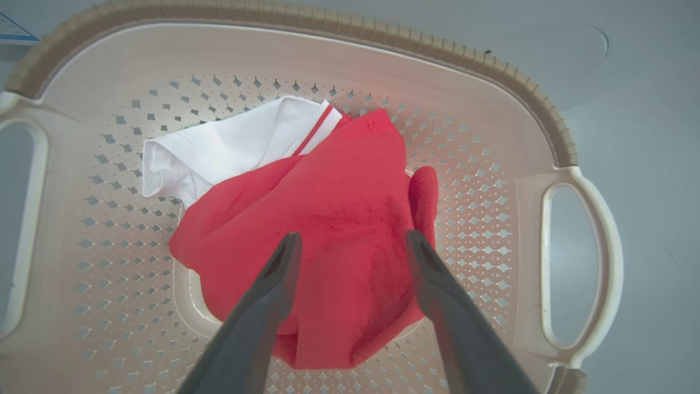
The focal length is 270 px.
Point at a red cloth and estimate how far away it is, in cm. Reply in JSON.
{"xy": [339, 195], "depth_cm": 12.1}
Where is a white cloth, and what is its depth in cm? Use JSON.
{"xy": [198, 156], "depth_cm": 16.8}
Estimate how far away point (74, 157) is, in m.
0.140
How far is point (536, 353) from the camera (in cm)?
12.9
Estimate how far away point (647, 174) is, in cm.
34.4
